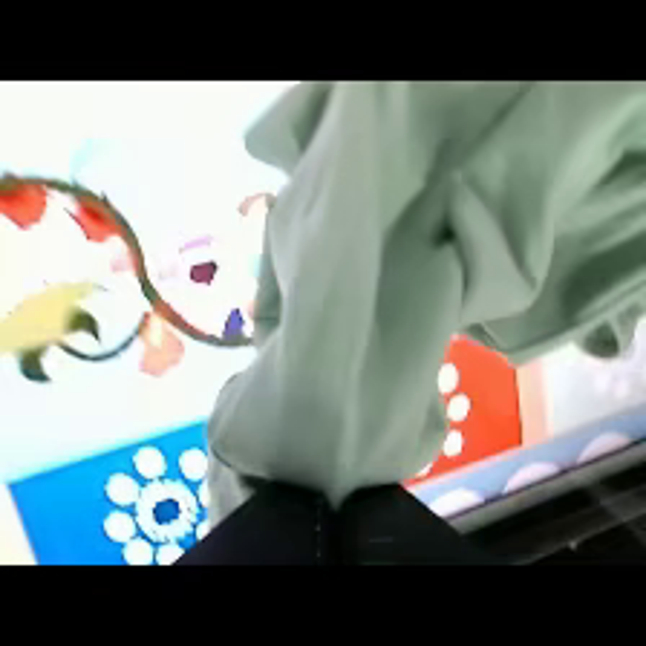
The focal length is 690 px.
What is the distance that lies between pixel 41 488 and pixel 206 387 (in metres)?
0.091

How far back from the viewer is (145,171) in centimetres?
29.7

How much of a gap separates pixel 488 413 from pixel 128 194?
9.35 inches

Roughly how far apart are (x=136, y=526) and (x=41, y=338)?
0.358 ft

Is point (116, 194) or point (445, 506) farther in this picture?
point (445, 506)

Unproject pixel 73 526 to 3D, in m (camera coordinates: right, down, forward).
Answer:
(-0.112, 0.094, 0.339)

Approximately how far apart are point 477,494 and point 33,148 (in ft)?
1.004

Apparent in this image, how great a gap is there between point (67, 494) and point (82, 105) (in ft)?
0.592

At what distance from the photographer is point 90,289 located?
0.310m

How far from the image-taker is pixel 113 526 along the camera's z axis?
0.348 meters

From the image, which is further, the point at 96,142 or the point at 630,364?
the point at 630,364

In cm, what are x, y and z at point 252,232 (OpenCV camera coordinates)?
(-2.3, -4.8, 32.5)

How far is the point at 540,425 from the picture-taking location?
0.422 m

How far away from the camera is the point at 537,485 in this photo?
43.0 centimetres

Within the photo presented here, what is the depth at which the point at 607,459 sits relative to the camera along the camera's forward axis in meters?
0.445

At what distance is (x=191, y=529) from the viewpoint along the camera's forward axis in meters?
0.361

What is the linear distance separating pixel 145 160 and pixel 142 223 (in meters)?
0.027

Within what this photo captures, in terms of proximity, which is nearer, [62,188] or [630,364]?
[62,188]

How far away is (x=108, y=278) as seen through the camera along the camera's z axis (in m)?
0.310

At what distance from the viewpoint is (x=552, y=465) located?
0.432 meters

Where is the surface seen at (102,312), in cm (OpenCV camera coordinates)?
(-9.1, -1.0, 31.5)
